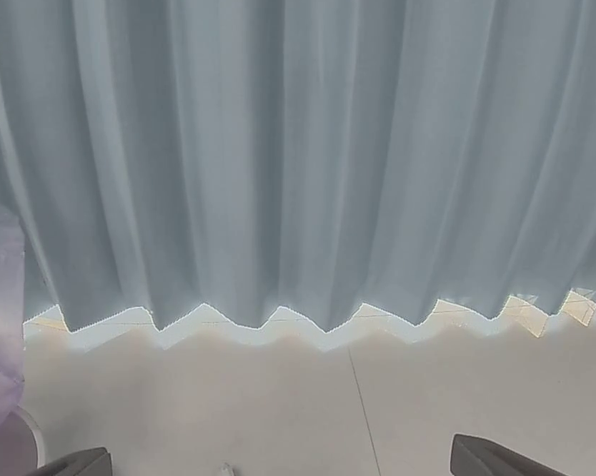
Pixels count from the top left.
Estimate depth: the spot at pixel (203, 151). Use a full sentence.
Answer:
From where the picture was taken, the spot at pixel (203, 151) is about 0.673 m away.
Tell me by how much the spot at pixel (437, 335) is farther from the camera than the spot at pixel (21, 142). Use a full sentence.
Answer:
The spot at pixel (437, 335) sits deeper in the scene than the spot at pixel (21, 142), by 0.293 m.
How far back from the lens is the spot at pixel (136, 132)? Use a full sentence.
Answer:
The camera sees the spot at pixel (136, 132) at a depth of 0.606 m.
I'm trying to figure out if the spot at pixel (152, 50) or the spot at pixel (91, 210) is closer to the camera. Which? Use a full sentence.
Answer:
Of the spot at pixel (91, 210) and the spot at pixel (152, 50), the one nearer the lens is the spot at pixel (152, 50).
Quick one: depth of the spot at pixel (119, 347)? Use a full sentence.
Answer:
From the viewpoint of this photo, the spot at pixel (119, 347) is 0.797 m away.
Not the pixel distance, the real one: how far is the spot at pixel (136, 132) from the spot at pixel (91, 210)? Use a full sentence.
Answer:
The actual distance between the spot at pixel (136, 132) and the spot at pixel (91, 210) is close to 0.227 m.
